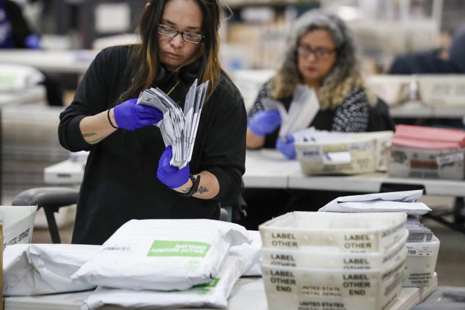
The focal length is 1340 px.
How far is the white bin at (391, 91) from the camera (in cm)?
688.7
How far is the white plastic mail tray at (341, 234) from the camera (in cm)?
328.7
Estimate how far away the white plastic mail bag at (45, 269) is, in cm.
348.3
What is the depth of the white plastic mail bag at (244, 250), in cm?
361.1
